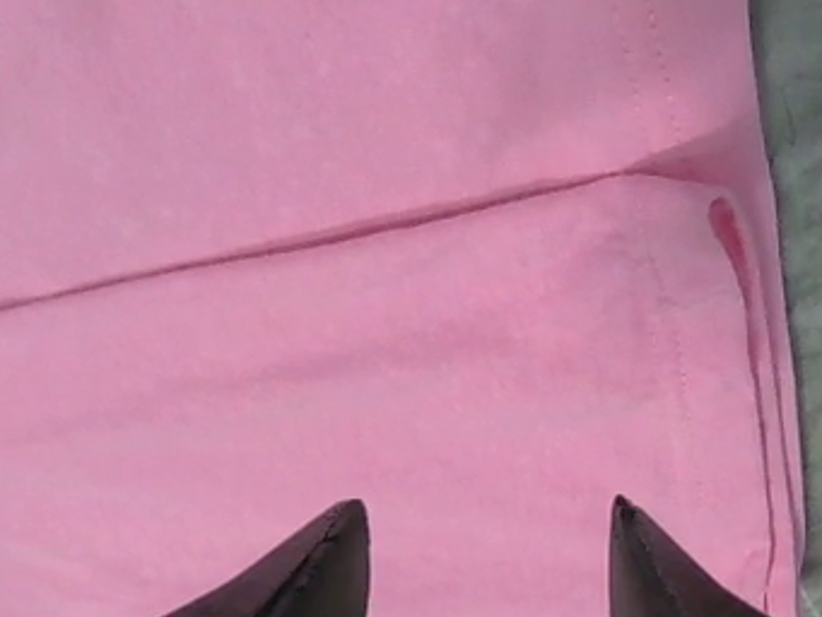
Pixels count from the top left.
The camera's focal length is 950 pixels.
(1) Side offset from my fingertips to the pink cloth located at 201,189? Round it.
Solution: left: 6 centimeters
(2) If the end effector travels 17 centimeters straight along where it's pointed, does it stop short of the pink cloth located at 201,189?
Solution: no
